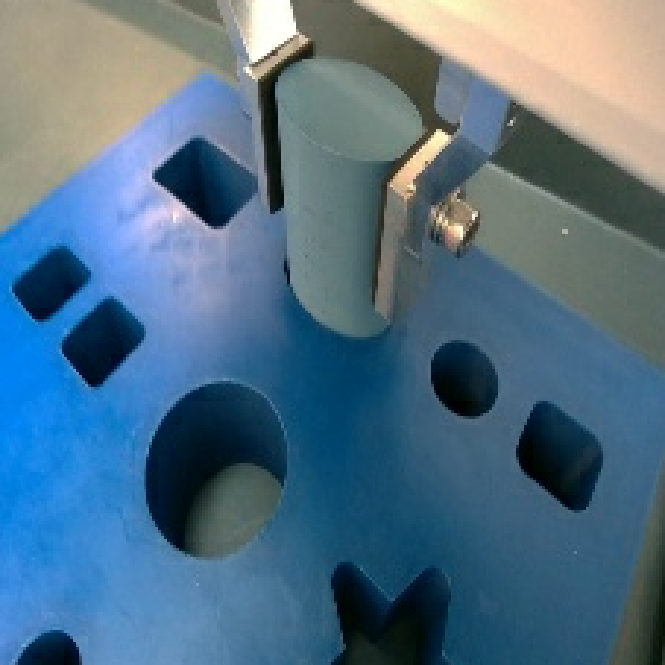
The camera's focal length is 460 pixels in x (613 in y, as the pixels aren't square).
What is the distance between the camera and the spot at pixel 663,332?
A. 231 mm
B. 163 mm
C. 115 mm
A
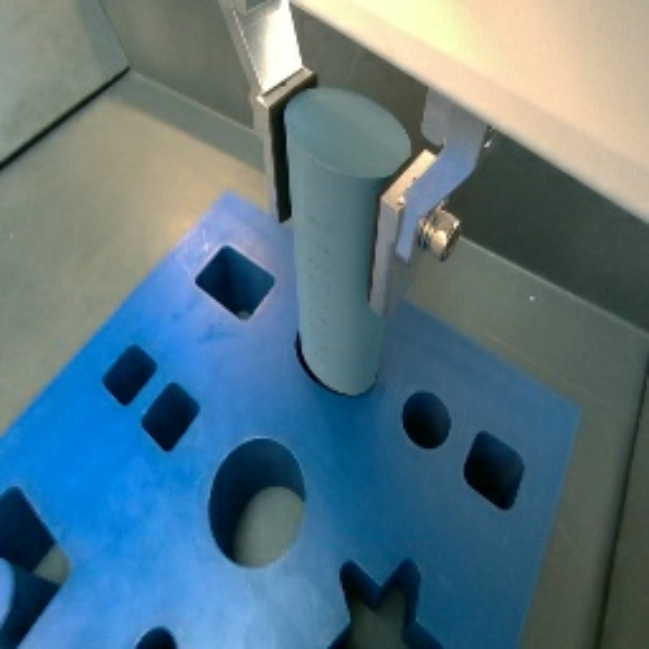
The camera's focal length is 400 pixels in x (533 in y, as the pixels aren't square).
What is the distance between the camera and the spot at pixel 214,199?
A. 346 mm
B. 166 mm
A
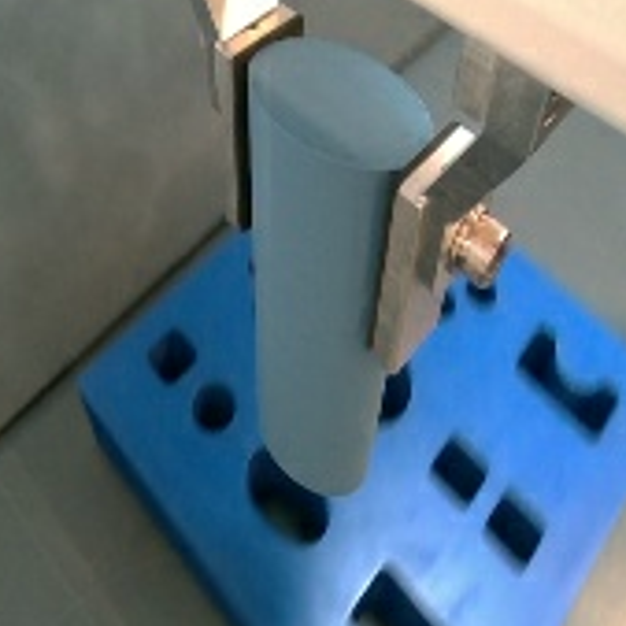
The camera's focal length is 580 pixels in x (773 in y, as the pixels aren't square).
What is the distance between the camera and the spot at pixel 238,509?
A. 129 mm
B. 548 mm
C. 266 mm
C
